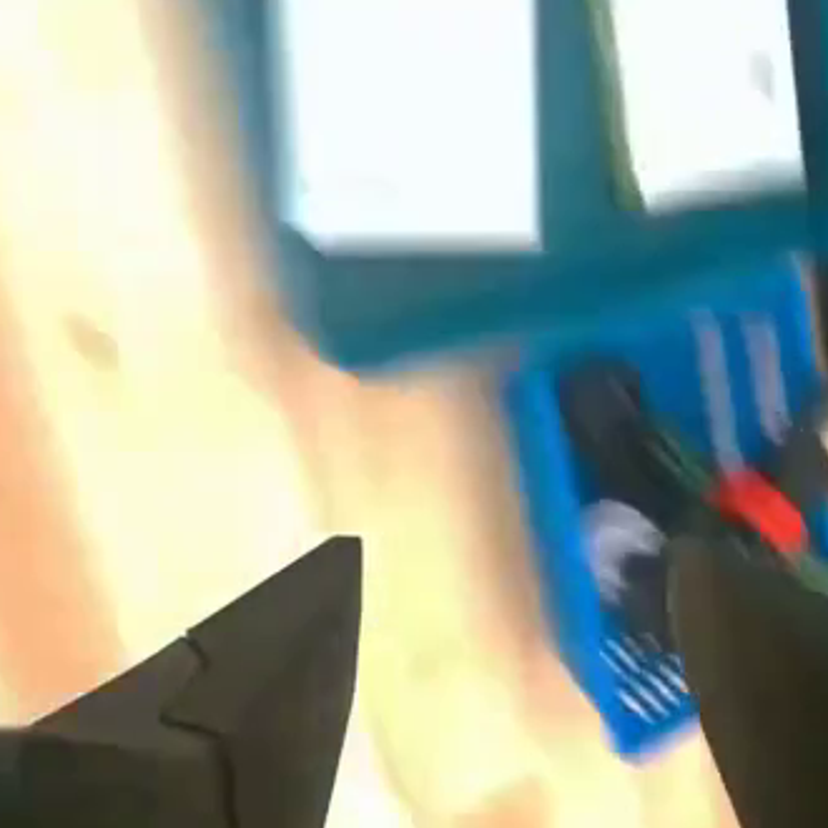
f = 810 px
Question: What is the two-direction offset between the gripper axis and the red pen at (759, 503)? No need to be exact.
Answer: 10 cm right; 7 cm down

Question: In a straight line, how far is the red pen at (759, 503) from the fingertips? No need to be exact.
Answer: 20 cm

